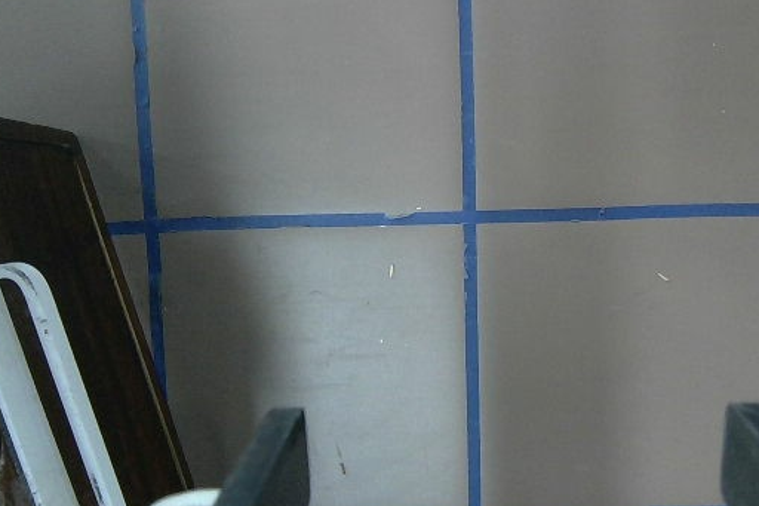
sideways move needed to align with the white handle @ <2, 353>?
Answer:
left 25.5 cm
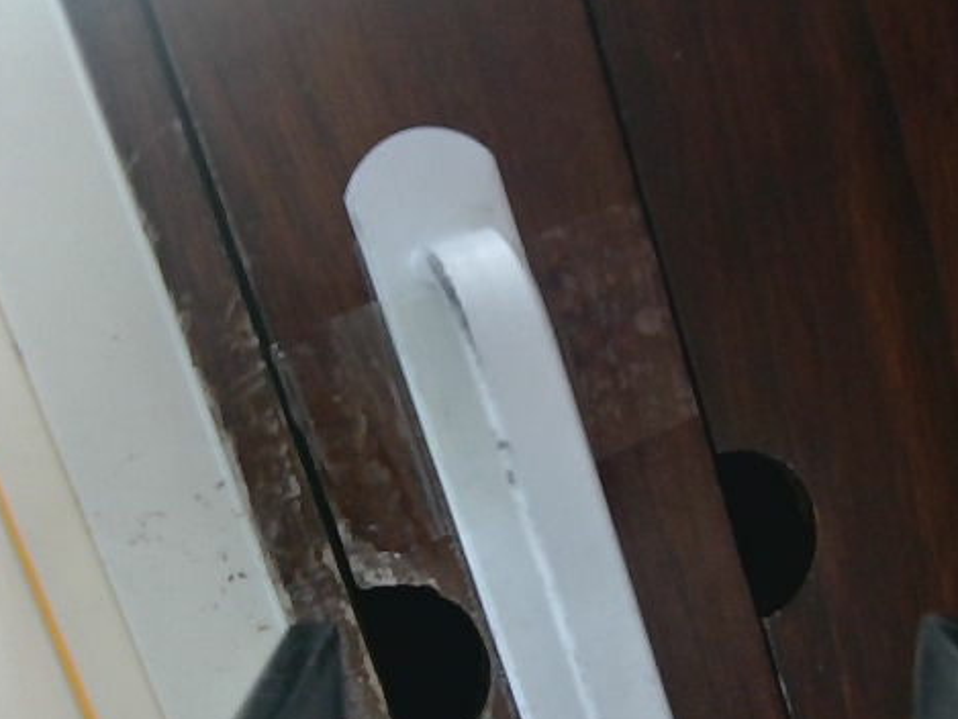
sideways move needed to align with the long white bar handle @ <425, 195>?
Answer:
left 3.7 cm
